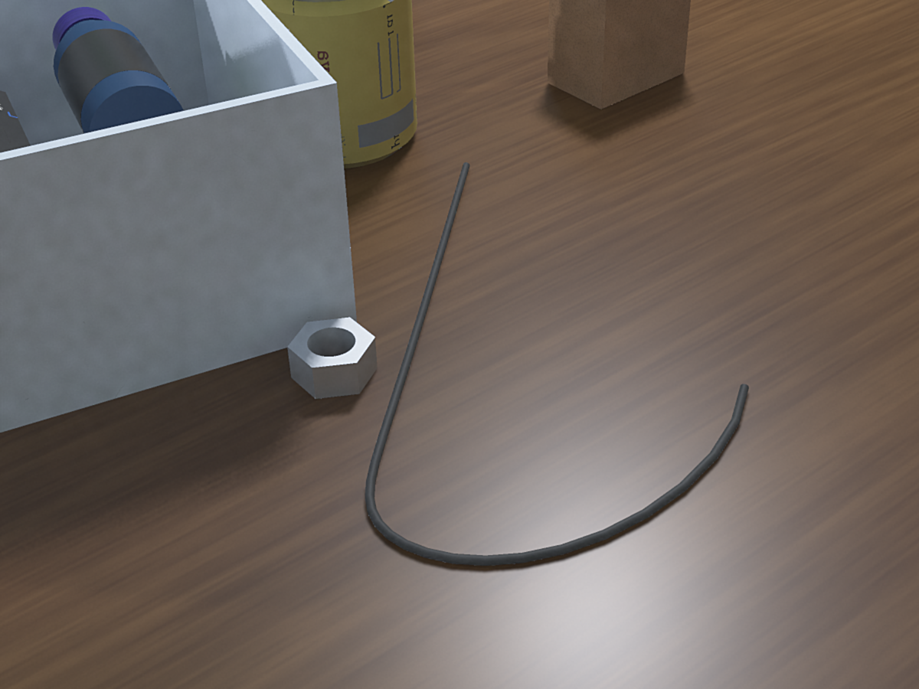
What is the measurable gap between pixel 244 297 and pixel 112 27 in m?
0.148

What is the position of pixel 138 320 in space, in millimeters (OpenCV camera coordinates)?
(-131, -10, 547)

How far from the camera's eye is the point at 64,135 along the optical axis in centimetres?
69.7

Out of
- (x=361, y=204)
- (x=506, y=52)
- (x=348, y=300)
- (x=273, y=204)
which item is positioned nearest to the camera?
(x=273, y=204)

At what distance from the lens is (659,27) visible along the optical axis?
75.7cm

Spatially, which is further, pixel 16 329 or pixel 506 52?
pixel 506 52

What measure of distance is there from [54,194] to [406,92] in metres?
0.251

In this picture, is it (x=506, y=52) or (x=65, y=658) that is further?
(x=506, y=52)

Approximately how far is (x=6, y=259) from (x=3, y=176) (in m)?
0.035

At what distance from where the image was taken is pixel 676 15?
76.2 centimetres

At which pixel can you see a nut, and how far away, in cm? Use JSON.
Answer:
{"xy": [332, 357], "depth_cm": 55.4}

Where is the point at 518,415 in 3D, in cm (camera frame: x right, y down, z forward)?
(2.4, 2.9, 54.9)

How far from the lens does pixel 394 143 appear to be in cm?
71.1

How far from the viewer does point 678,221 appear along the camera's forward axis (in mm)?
663

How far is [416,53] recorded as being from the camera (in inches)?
32.37

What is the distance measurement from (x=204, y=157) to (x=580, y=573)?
0.703 feet

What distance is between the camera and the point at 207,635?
0.460 m

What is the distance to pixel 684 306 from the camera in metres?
0.607
